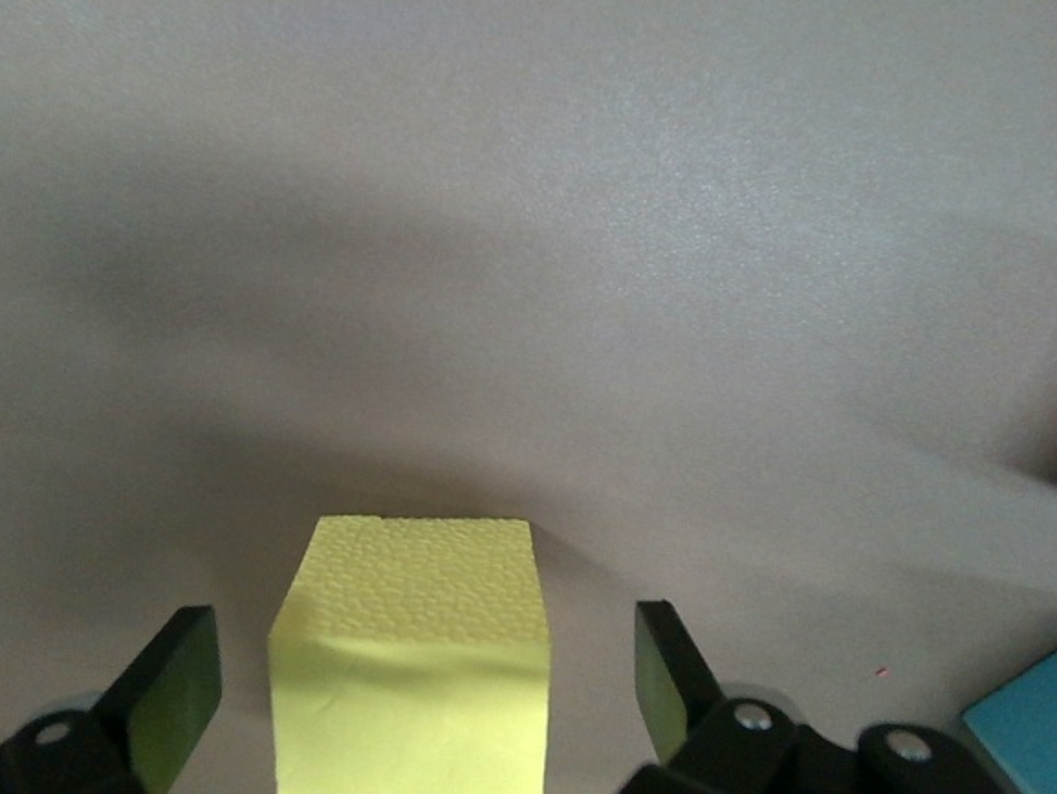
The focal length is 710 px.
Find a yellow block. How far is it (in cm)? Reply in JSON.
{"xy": [407, 646], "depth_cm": 14.7}
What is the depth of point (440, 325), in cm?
19.3
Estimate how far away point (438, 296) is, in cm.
19.1
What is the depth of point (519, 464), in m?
0.201
